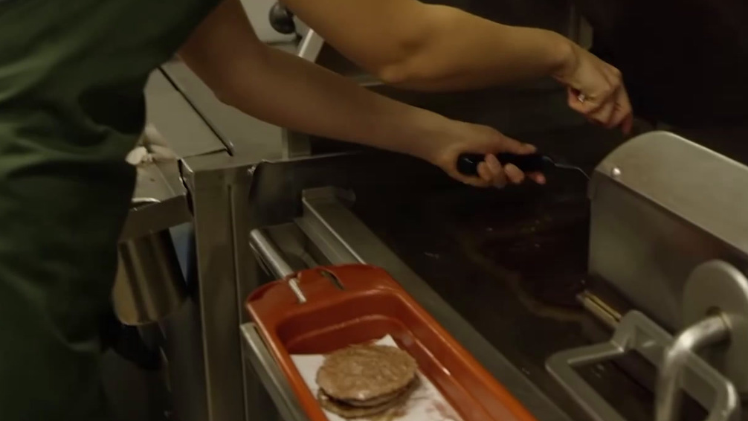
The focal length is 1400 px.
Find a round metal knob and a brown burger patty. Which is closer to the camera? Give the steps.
Round metal knob: at (740, 321), depth ≈ 123.7 cm
Brown burger patty: at (367, 375), depth ≈ 140.3 cm
Depths: 123.7 < 140.3
Answer: round metal knob
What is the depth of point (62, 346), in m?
1.353
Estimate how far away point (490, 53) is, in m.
1.536
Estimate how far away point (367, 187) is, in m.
1.868
